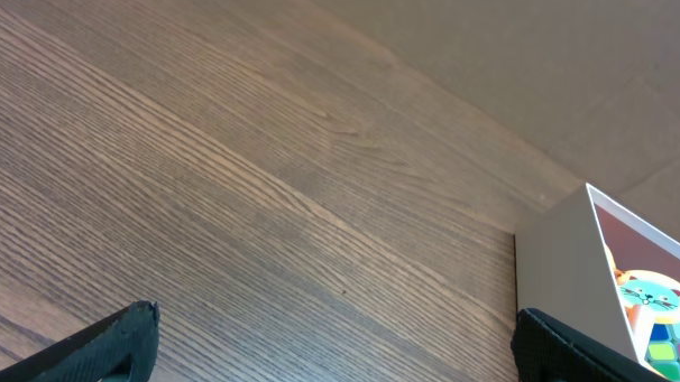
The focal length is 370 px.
Prompt: Could you estimate how far the spot at pixel (345, 253) is from the camera? [mm]
Response: 285

Prompt: Given 100 millimeters, is the spot at pixel (53, 136) nearer the camera than that?
Response: No.

Prompt: What's the distance to the spot at pixel (616, 339) from the camera position? [mm]
Response: 228

Prompt: Give me the range from the camera to the spot at pixel (631, 337). [mm]
Response: 221

Prompt: Find the depth of the spot at pixel (540, 96). [mm]
Response: 546

